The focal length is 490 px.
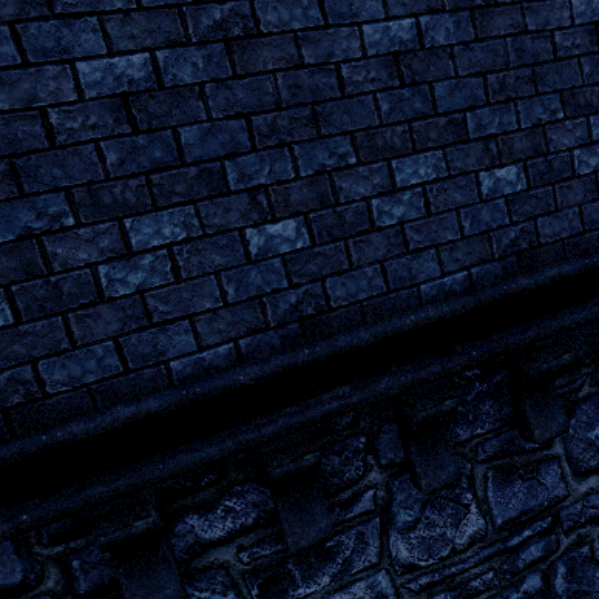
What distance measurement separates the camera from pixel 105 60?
246 cm

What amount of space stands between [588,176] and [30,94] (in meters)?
3.31

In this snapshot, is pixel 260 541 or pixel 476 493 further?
pixel 476 493

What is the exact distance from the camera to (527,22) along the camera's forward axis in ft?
10.2

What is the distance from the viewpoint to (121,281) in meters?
2.51

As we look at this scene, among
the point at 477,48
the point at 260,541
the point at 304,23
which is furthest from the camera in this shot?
the point at 260,541

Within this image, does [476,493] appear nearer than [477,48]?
No

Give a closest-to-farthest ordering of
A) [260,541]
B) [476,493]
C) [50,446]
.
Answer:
[50,446]
[260,541]
[476,493]

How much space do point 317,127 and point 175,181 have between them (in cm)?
83

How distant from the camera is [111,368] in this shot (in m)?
2.51

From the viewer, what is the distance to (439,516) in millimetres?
3631

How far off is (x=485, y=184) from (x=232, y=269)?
1.66 meters

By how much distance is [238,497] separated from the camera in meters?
3.21

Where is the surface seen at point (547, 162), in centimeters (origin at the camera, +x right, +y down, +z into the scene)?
(161, -88, 317)

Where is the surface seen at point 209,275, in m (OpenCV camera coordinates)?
(-0.47, -0.12, 2.62)

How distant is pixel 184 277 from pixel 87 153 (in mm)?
734

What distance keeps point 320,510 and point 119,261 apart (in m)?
2.01

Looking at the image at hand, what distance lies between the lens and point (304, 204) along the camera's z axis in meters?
2.75

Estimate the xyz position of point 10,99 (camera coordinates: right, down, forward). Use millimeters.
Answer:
(-1314, -907, 2361)

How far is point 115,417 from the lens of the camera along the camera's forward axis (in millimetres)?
2464

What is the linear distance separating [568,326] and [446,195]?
4.40 feet

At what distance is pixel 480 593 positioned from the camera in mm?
3761

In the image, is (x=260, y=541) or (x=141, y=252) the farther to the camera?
(x=260, y=541)
